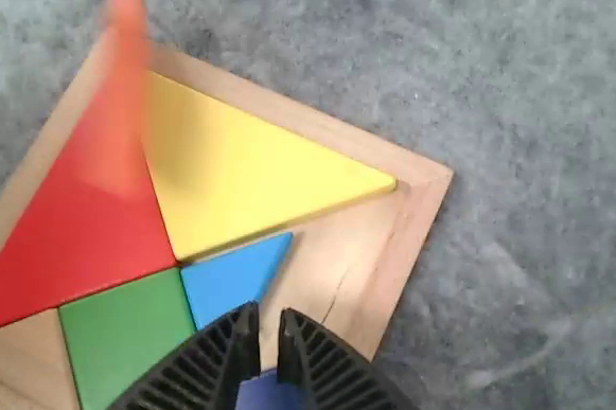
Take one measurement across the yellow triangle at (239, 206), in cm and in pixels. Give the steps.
Physical size ≈ 4.4 cm
Edges: (220, 251), (275, 125)
Apparent size = √((275 - 220)² + (251 - 125)²) = 137 px
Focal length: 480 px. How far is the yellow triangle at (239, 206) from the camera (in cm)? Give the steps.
Depth = focal length × physical size / apparent size = 480 × 4.4 / 137 = 15.4 cm
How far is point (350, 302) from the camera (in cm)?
14.4
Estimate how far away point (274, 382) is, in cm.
13.8
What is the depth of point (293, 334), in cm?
11.3
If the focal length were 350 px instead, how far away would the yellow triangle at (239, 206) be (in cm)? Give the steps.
Depth = focal length × physical size / apparent size = 350 × 4.4 / 137 = 11.2 cm
